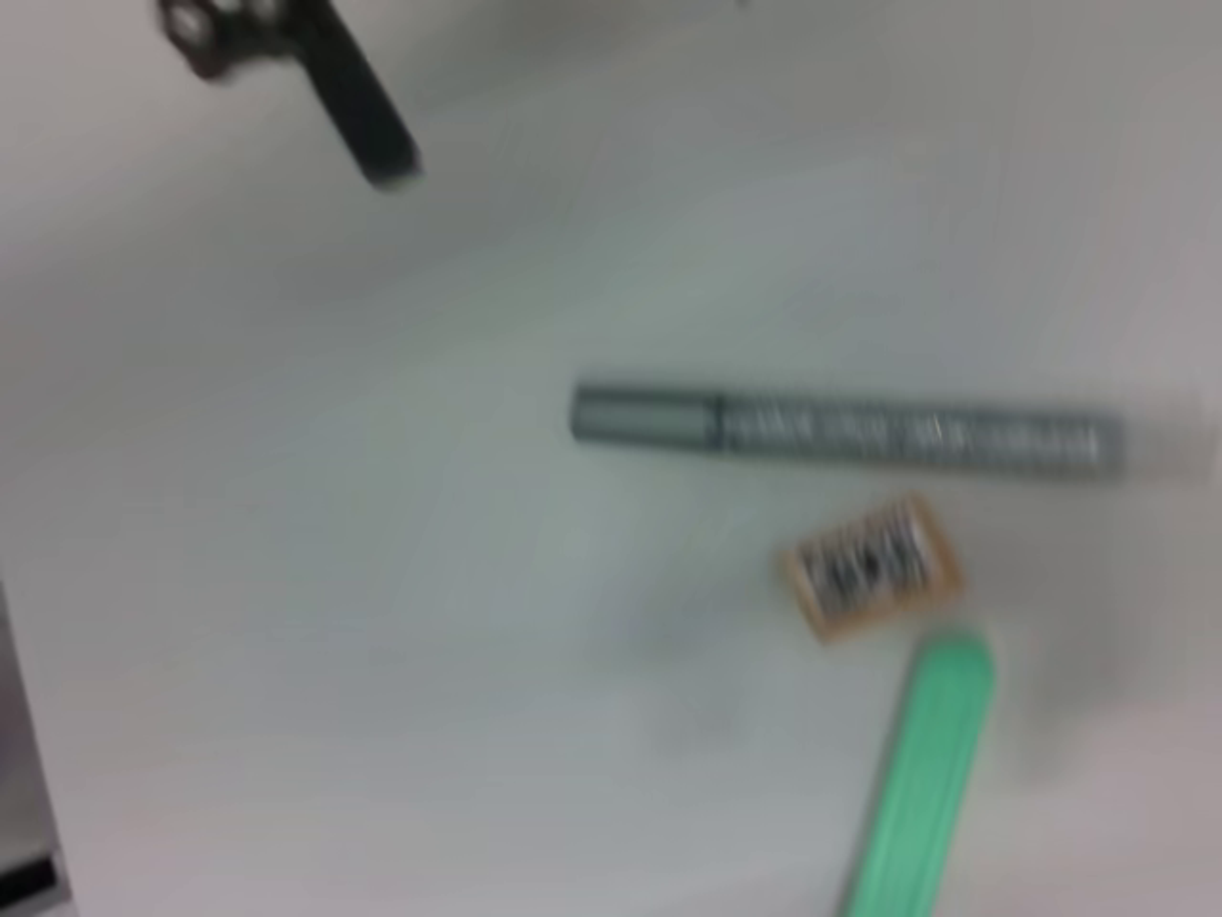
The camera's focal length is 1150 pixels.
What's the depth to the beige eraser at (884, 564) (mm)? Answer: 234 mm
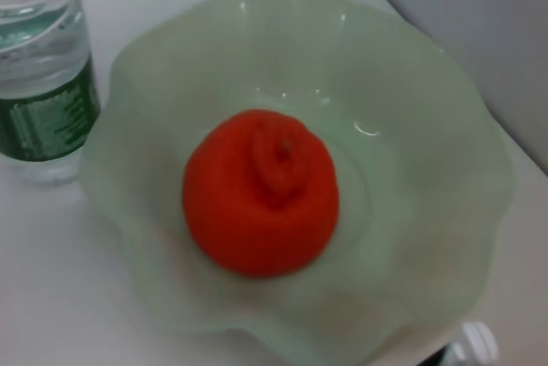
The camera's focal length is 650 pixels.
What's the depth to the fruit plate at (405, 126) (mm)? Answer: 392 mm
